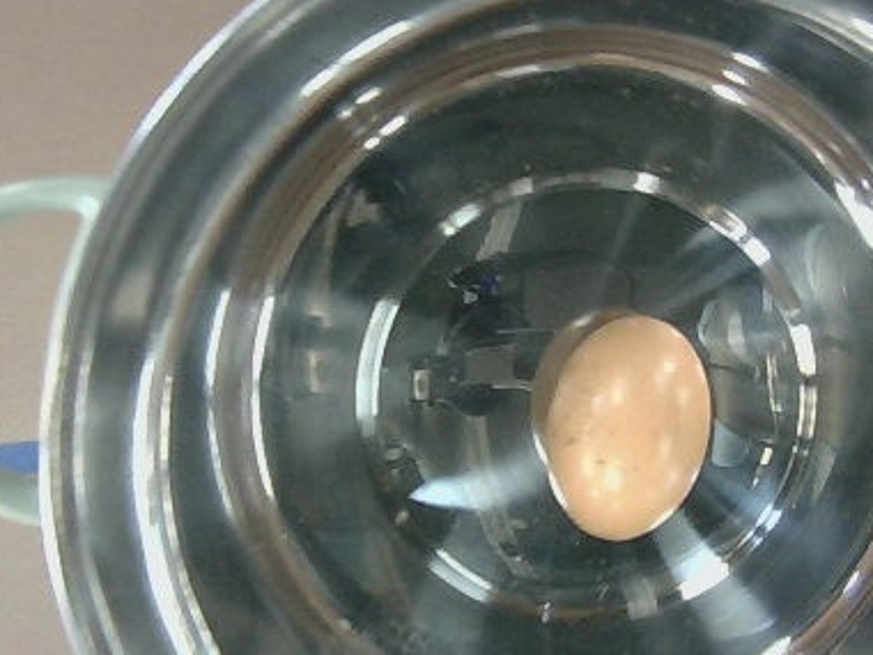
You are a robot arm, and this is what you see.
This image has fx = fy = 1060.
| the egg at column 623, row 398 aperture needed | 4.8 centimeters |
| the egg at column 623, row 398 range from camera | 28.3 centimeters |
